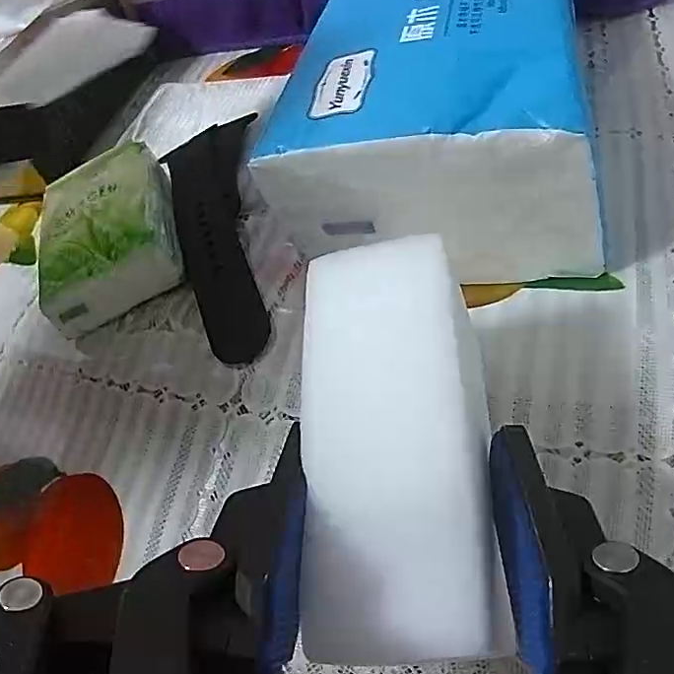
The true width of the white sponge block is 0.032 meters.
The white sponge block has a depth from the camera of 0.086 meters.
